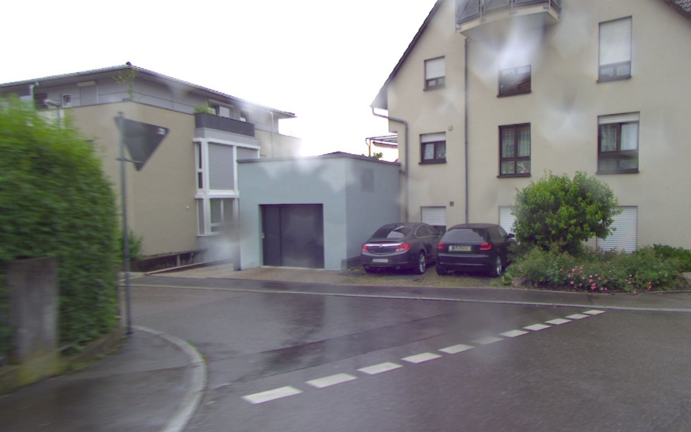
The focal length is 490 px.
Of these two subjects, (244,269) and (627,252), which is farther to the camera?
(244,269)

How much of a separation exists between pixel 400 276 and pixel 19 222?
10.3 metres

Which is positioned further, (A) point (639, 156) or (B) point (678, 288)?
(A) point (639, 156)

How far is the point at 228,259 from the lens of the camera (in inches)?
810

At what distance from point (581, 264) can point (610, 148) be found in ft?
19.0

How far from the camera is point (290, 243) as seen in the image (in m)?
16.9

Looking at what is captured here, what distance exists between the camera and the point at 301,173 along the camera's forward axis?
16.2 m

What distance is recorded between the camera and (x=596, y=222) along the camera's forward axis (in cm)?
1247

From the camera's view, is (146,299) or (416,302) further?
(146,299)

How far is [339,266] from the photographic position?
1579 cm

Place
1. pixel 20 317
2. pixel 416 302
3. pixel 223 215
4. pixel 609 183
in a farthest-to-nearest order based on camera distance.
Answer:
1. pixel 223 215
2. pixel 609 183
3. pixel 416 302
4. pixel 20 317

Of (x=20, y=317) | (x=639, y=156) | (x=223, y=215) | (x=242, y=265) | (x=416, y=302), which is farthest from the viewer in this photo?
(x=223, y=215)

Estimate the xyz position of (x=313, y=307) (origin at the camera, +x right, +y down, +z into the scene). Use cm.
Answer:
(-64, 177, 991)

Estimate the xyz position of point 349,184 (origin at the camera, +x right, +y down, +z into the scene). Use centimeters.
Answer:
(13, -98, 1567)

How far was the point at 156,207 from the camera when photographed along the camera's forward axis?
22.4 metres

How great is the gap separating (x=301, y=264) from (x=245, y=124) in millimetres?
13561

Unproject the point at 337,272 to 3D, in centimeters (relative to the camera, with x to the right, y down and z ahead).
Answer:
(-25, 169, 1520)

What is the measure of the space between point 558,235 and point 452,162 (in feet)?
20.6

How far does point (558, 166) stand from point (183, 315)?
41.3 feet

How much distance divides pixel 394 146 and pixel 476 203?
755 centimetres

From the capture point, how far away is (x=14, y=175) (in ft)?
15.1

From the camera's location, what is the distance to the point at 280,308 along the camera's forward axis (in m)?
9.96

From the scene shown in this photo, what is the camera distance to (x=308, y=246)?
16.5 m
